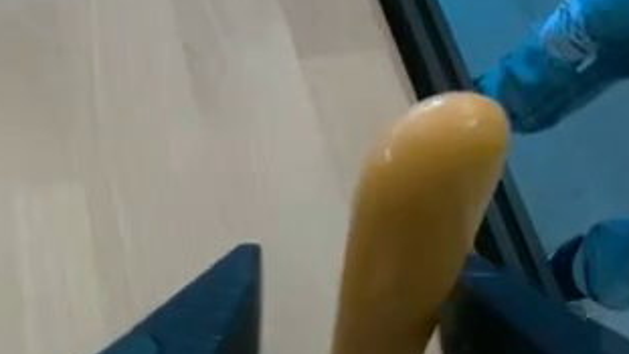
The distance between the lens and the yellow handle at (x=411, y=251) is 0.073 m.
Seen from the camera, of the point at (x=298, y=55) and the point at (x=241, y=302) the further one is the point at (x=298, y=55).
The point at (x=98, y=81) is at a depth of 0.251 m.
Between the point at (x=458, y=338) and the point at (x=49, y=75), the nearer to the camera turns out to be the point at (x=458, y=338).
